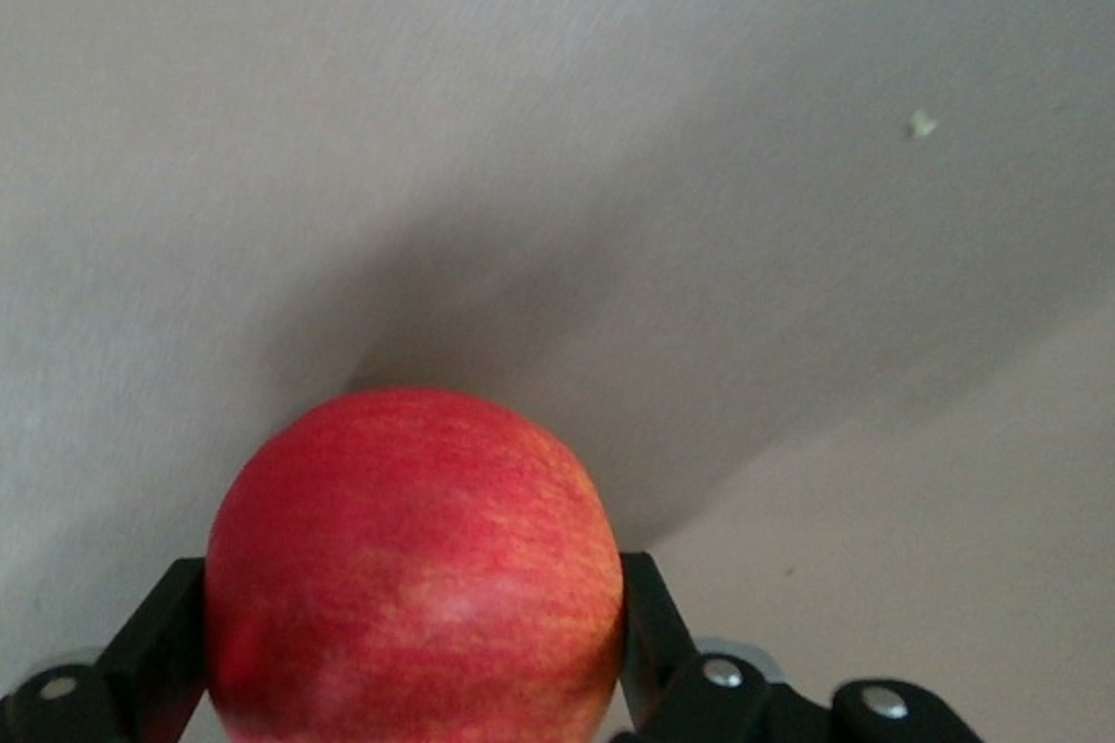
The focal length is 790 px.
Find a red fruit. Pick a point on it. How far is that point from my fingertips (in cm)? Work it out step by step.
Where the fingertips would meet: pixel (414, 580), depth ≈ 16.4 cm
Red fruit: pixel (413, 564), depth ≈ 11.6 cm
Ahead = object depth - fingertip depth = 11.6 - 16.4 = -4.8 cm
Right of the fingertips ≈ 0.3 cm
Down from the fingertips ≈ -2.0 cm
Distance = √(ahead² + right² + down²) = √((-4.8)² + 0.3² + (-2.0)²) = 5.2 cm
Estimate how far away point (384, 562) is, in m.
0.116
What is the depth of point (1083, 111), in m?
0.166
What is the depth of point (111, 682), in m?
0.113
